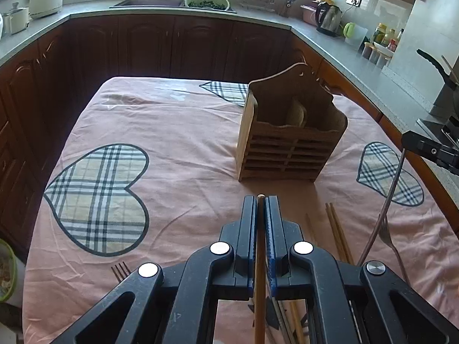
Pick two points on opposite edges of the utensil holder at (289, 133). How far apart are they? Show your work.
Actual span ≈ 18.8 cm
Edges: (291, 65), (291, 179)
Apparent span = 179 − 65 = 114 px
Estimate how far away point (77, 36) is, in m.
0.976
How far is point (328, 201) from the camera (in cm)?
38.5
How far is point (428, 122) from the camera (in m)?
0.665
